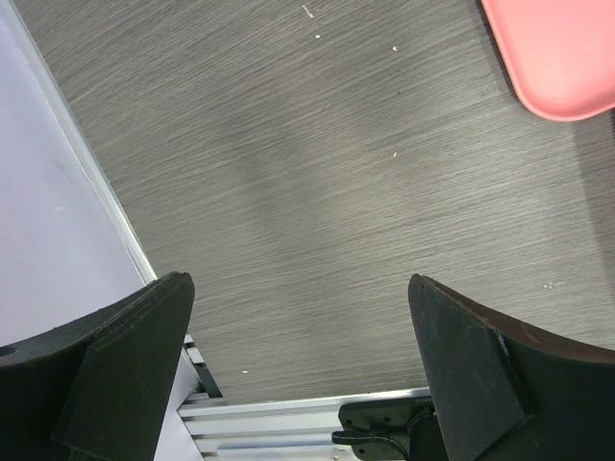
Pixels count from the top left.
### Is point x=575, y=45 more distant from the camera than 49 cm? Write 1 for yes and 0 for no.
0

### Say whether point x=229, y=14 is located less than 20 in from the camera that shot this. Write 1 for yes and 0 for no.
1

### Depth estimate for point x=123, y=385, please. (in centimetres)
The depth is 9.2 cm.

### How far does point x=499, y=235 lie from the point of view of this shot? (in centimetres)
About 28.2 cm from the camera.

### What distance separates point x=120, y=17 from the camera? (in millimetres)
About 304 mm from the camera.

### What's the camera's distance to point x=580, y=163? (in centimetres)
Looks like 25.0 cm.

